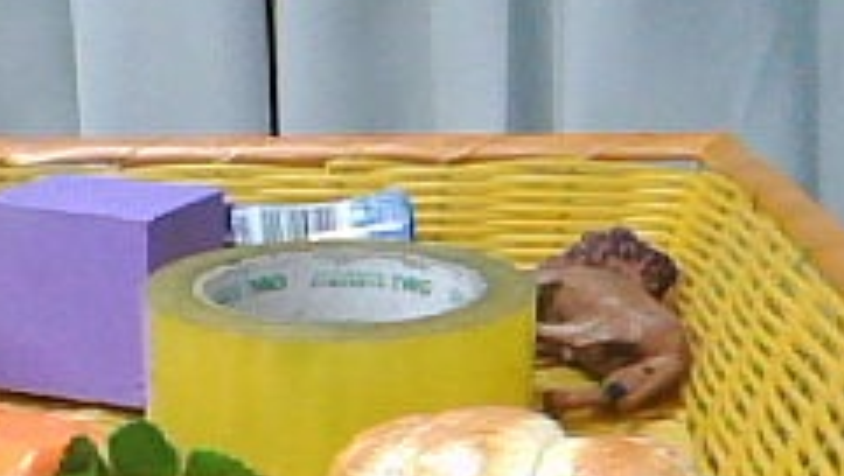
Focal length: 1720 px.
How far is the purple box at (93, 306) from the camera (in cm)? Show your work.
Real size: about 7.2 cm
Opposite edges: (86, 400), (105, 177)
Apparent size = sqrt((105 - 86)^2 + (400 - 177)^2) = 224 px
Distance from the camera = focal length * real size / apparent size = 1720 * 7.2 / 224 = 55.3 cm
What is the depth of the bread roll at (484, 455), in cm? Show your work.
Real size: about 7.4 cm
Opposite edges: (347, 445), (700, 471)
Apparent size = sqrt((700 - 347)^2 + (471 - 445)^2) = 354 px
Distance from the camera = focal length * real size / apparent size = 1720 * 7.4 / 354 = 36.0 cm
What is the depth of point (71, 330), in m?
0.525
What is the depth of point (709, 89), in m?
0.746
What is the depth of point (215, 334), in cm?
43.8
